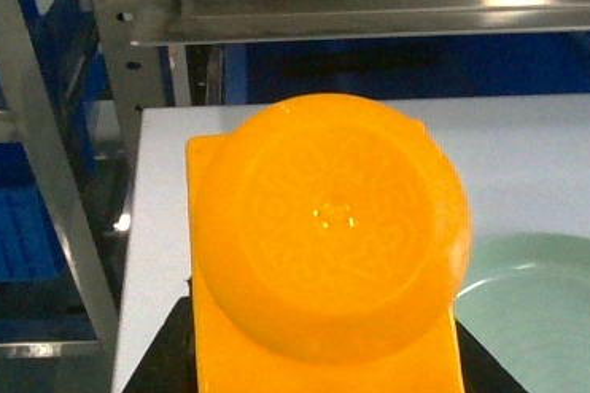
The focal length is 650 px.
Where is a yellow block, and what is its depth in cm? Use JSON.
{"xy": [329, 212], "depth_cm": 6.5}
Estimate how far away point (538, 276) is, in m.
0.332
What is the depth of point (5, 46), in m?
0.503
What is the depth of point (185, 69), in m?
0.562
